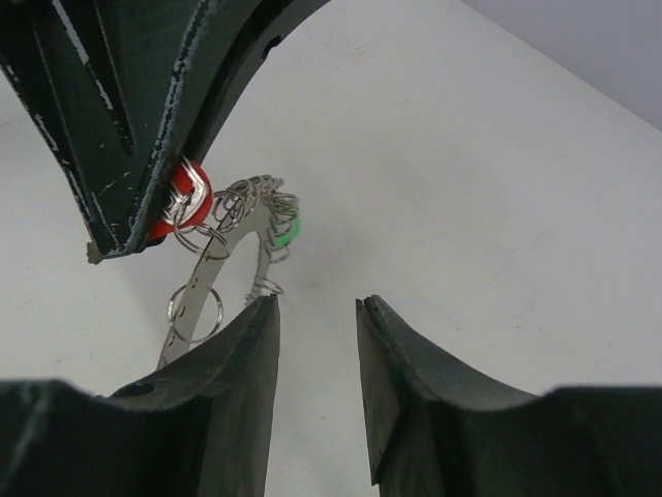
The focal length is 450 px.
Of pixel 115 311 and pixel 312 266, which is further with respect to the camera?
pixel 312 266

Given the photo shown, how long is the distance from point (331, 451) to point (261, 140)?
30.0 cm

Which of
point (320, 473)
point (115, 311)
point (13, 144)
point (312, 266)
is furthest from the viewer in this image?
point (13, 144)

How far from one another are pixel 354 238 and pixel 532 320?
0.160m

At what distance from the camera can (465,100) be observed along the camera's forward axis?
1.741ft

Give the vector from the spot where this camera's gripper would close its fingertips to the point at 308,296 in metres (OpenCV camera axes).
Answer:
(-0.014, 0.019, 0.204)

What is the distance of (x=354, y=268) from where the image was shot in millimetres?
373

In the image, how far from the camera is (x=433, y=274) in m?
0.378

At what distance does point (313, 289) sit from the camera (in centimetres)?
35.7

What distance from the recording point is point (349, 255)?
381mm

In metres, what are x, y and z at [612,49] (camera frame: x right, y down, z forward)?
(0.345, -0.244, 0.550)

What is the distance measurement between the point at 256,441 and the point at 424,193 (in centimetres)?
36.6

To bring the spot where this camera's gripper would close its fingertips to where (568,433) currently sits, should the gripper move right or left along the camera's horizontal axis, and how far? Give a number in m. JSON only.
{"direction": "right", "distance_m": 0.021}

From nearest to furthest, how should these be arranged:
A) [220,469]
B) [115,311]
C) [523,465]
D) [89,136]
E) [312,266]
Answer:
[523,465] < [220,469] < [89,136] < [115,311] < [312,266]

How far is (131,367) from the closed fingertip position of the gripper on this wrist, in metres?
0.215

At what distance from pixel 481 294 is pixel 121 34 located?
0.327 meters

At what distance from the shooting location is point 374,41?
585 mm

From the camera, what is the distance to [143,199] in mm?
129

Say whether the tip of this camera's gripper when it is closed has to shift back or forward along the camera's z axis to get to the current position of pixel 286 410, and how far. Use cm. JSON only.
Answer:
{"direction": "forward", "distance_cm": 15.1}

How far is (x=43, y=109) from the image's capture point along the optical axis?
0.121 m

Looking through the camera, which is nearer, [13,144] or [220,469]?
[220,469]

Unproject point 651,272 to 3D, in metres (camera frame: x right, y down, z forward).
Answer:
(0.290, 0.022, 0.406)

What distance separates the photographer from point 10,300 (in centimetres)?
32.3

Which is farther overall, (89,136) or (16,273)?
(16,273)

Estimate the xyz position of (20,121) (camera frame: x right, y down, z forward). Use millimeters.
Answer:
(-305, -125, 430)

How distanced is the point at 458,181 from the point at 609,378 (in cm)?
21.5

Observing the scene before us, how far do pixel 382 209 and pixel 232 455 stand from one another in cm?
35.6
